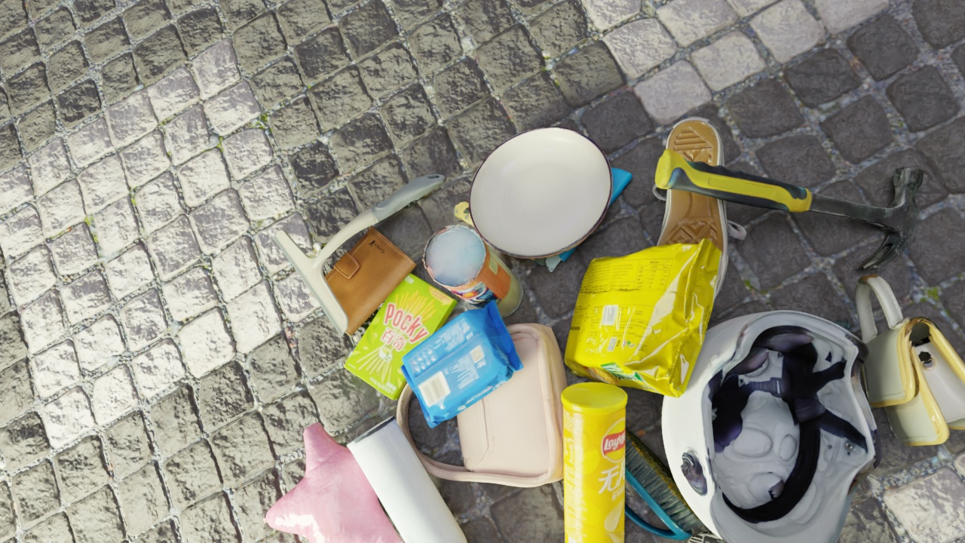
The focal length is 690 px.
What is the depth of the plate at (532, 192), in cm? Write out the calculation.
Edge pixels: (469, 193), (612, 192)
Real size across the line of sight ≈ 18.7 cm
Size in the image = sqrt((612 - 469)^2 + (193 - 192)^2) = 143 px
Depth = focal length * real size / size in the image = 690 * 18.7 / 143 = 90.2 cm
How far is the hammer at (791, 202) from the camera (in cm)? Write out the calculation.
Edge pixels: (654, 188), (918, 208)
Real size across the line of sight ≈ 29.9 cm
Size in the image = sqrt((918 - 654)^2 + (208 - 188)^2) = 265 px
Depth = focal length * real size / size in the image = 690 * 29.9 / 265 = 77.9 cm
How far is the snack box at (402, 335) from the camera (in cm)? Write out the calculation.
Edge pixels: (431, 284), (368, 384)
Real size across the line of sight ≈ 15.8 cm
Size in the image = sqrt((431 - 368)^2 + (384 - 284)^2) = 118 px
Depth = focal length * real size / size in the image = 690 * 15.8 / 118 = 92.4 cm
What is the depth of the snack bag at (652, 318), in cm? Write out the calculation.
Edge pixels: (702, 239), (666, 396)
Real size across the line of sight ≈ 17.9 cm
Size in the image = sqrt((702 - 666)^2 + (396 - 239)^2) = 161 px
Depth = focal length * real size / size in the image = 690 * 17.9 / 161 = 76.7 cm
